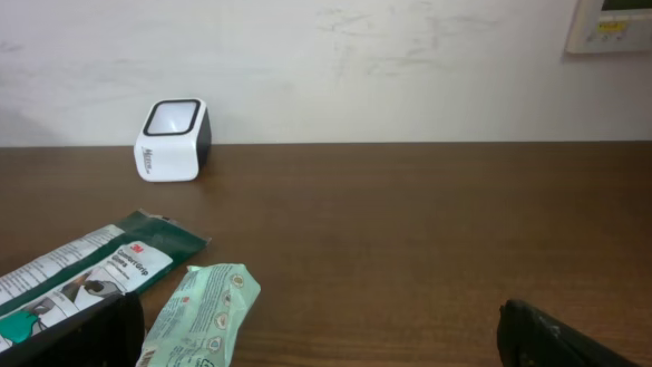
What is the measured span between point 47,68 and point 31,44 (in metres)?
0.040

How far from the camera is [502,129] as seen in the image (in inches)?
24.29

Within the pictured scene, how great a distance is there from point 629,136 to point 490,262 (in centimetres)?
45.7

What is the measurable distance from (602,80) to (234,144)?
23.65 inches

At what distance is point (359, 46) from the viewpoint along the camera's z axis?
1.821 ft

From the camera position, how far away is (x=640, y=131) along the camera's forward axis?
612mm

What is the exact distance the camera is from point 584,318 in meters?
0.300

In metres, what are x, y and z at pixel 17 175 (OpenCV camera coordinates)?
(-0.491, -0.012, 0.550)

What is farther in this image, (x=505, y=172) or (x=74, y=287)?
(x=505, y=172)

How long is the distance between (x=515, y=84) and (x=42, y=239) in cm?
68.8

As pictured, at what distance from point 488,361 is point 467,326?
3.2 centimetres

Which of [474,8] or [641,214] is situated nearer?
[641,214]

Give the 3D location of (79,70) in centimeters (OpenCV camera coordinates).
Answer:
(-41.0, -18.7, 58.1)

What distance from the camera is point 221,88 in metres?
0.592

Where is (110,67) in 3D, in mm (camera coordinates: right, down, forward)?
(-354, -191, 578)

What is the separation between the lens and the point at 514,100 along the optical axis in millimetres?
592

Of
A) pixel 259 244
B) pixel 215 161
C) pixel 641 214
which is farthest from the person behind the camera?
pixel 215 161

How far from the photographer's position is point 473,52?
557 mm

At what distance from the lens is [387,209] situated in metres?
0.447

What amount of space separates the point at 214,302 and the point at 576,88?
0.618 metres

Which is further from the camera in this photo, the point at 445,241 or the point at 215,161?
the point at 215,161

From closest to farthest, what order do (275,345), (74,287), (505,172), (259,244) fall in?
(275,345) → (74,287) → (259,244) → (505,172)

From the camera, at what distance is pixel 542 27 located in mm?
538
